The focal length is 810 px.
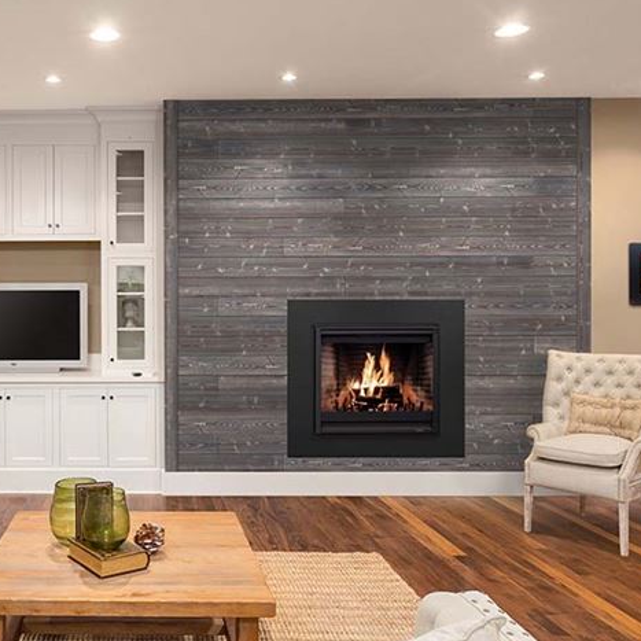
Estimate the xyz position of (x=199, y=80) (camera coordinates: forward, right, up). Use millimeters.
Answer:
(5165, -768, 1524)

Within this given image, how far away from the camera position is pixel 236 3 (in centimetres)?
389

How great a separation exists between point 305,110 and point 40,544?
3.71 meters

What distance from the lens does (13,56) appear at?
15.3ft

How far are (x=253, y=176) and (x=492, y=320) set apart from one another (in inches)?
76.8

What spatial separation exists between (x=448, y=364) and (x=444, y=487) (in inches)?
34.3

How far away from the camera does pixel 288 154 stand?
18.5ft

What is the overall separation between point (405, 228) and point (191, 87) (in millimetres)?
1727

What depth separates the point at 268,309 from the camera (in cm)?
563

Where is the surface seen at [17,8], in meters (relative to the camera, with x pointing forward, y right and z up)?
(3.92, -1.47, 1.50)

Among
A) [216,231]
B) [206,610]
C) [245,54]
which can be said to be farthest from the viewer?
[216,231]

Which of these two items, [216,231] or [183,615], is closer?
[183,615]

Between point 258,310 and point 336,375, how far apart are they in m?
0.73

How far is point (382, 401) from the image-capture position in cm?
581

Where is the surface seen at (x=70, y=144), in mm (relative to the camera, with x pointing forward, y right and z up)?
(5877, -1818, 1277)

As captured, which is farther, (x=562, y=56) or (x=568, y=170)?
(x=568, y=170)

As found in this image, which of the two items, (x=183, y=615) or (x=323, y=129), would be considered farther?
(x=323, y=129)

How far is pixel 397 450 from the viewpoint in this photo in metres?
5.71

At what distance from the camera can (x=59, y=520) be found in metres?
2.79

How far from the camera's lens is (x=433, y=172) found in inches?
224

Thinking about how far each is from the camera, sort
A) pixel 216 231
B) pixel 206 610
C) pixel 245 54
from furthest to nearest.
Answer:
pixel 216 231
pixel 245 54
pixel 206 610

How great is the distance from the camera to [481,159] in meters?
5.70

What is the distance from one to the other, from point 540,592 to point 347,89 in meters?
3.40
